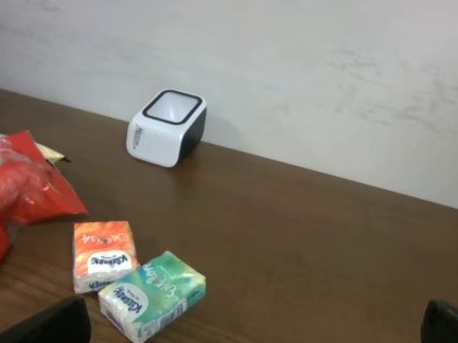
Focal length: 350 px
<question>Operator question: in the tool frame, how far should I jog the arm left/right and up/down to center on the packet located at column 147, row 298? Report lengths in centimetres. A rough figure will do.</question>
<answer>The in-plane displacement from the gripper axis to the packet located at column 147, row 298 amounts to 9cm left and 12cm down.</answer>
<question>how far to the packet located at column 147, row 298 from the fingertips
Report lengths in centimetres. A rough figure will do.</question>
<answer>The straight-line distance between the gripper tips and the packet located at column 147, row 298 is 21cm.</answer>
